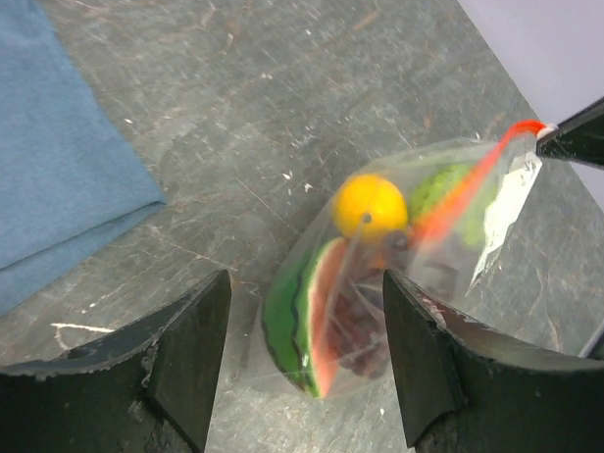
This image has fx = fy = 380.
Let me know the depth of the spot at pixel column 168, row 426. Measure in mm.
85 millimeters.
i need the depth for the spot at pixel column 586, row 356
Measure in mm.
494 millimeters.
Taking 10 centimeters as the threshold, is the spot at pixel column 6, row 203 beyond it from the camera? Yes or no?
Yes.
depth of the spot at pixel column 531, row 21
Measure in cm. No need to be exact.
64 centimeters.
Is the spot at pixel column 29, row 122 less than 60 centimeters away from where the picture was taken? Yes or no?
Yes.
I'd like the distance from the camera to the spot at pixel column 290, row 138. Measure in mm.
422 millimeters.
